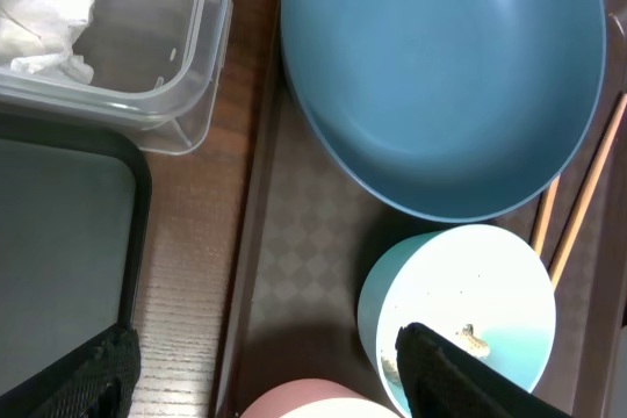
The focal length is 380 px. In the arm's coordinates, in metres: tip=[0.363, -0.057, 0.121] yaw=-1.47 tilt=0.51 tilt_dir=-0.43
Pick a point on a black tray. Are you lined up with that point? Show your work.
Black tray: pixel (23, 191)
Going straight down, the gripper lands at: (205, 263)
Offset right in the image ≈ -0.093 m
Offset up in the image ≈ 0.041 m
Image right, in the arm's axes = (cos(yaw), sin(yaw)) = (cos(-1.47), sin(-1.47)) = (0.101, -0.995)
Image up, in the arm's axes = (-sin(yaw), cos(yaw)) = (0.995, 0.101)
Move = offset right × image right + offset up × image up = -0.093 × (0.101, -0.995) + 0.041 × (0.995, 0.101) = (0.031, 0.097) m
Goal = tip + move = (0.363, -0.057) + (0.031, 0.097) = (0.394, 0.040) m
Distance to move = √(0.031² + 0.097²) = 0.102 m
Lined up (within 0.02 m)? 0.102 ≥ 0.02, so no
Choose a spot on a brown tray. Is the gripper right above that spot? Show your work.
Brown tray: pixel (319, 231)
Going straight down, the gripper lands at: (205, 263)
Offset right in the image ≈ 0.069 m
Offset up in the image ≈ 0.018 m
Image right, in the arm's axes = (cos(yaw), sin(yaw)) = (cos(-1.47), sin(-1.47)) = (0.101, -0.995)
Image up, in the arm's axes = (-sin(yaw), cos(yaw)) = (0.995, 0.101)
Move = offset right × image right + offset up × image up = 0.069 × (0.101, -0.995) + 0.018 × (0.995, 0.101) = (0.025, -0.067) m
Goal = tip + move = (0.363, -0.057) + (0.025, -0.067) = (0.388, -0.124) m
Distance to move = √(0.025² + (-0.067)²) = 0.072 m
Lined up (within 0.02 m)? 0.072 ≥ 0.02, so no
